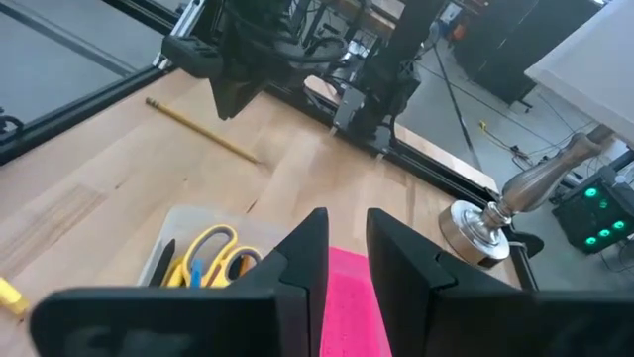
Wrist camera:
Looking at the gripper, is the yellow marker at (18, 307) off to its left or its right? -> Confirmed: left.
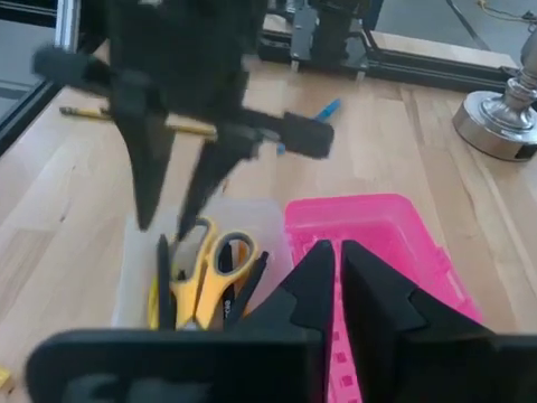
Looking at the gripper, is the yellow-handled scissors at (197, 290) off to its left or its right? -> Confirmed: left.
